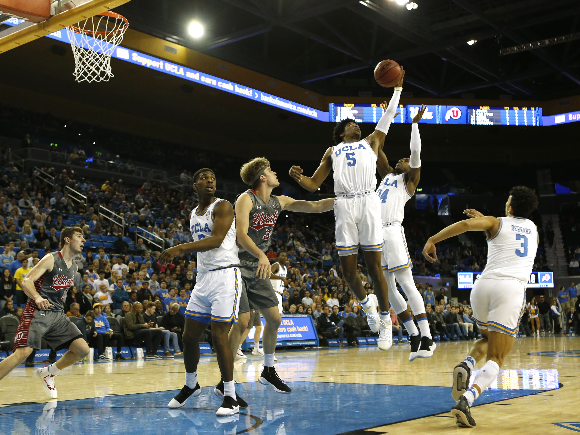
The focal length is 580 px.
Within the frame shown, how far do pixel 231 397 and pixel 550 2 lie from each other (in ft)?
62.3

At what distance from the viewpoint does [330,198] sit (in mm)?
6458

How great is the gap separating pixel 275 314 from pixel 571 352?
9.17 meters

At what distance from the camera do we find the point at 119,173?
23744mm

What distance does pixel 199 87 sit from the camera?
22.7m

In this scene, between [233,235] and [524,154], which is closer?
[233,235]

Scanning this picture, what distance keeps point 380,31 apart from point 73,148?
44.2ft

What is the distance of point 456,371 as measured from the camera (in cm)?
497

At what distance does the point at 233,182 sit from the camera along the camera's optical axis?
27.7 m

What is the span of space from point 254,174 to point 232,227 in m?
0.71

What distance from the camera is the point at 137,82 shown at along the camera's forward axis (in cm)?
2216

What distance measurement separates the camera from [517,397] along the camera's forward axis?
5.84 meters

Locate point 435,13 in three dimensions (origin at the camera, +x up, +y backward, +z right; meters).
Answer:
(7.48, -21.24, 5.33)

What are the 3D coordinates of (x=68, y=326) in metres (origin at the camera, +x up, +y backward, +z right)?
(-1.29, -6.72, -2.60)

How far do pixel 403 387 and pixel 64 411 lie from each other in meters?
3.75

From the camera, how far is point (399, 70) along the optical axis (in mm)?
6743

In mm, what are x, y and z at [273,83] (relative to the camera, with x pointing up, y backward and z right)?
(5574, -23943, -706)

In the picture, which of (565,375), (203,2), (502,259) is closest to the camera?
(502,259)

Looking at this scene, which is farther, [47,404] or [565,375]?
[565,375]

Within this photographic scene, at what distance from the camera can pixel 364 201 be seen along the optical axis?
6369 millimetres

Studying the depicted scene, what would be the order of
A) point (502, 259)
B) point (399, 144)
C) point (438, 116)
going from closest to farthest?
point (502, 259) → point (438, 116) → point (399, 144)

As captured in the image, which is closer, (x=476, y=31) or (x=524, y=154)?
(x=476, y=31)

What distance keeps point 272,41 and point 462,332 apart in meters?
14.0
